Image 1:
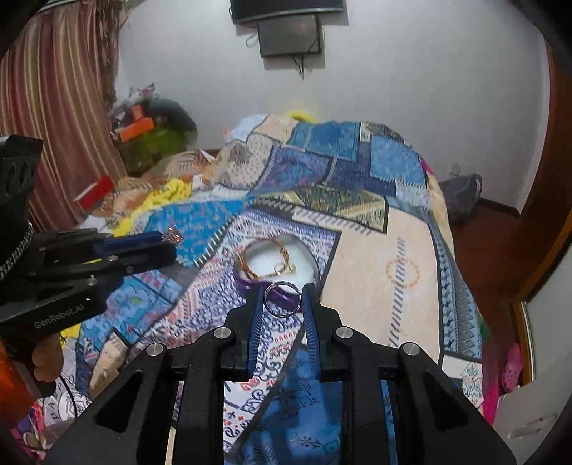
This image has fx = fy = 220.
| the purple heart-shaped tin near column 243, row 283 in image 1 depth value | 23.9 cm |
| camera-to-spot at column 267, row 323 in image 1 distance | 22.9 cm |
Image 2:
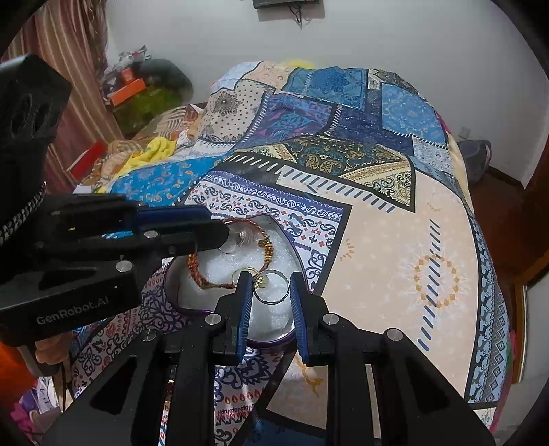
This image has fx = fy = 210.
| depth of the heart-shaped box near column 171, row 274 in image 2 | 13.9 cm |
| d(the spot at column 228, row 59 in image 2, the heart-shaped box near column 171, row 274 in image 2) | 160.8 cm |
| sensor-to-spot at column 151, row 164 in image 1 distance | 140.2 cm |
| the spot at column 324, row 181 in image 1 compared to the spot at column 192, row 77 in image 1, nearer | the spot at column 324, row 181 in image 1 |
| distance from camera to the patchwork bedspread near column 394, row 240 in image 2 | 17.8 cm |
